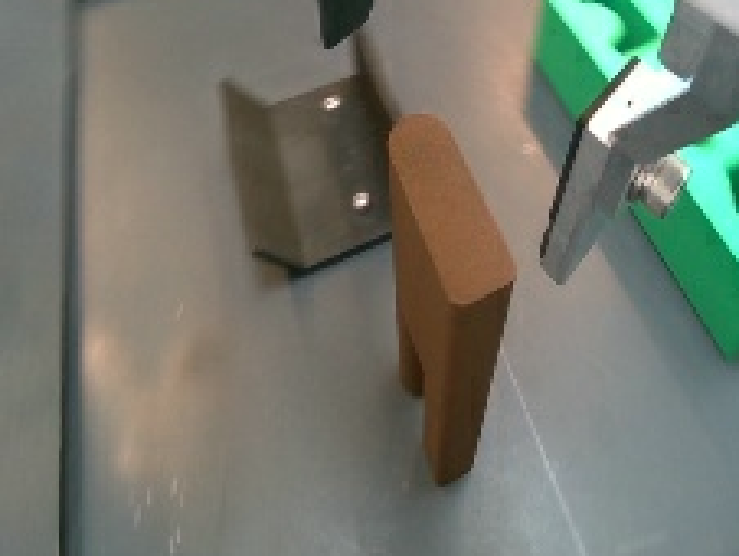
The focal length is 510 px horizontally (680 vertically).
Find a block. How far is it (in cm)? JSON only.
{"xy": [456, 269], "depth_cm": 16.1}
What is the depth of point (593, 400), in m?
0.30
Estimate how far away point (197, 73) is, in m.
0.42
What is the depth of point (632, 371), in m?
0.30
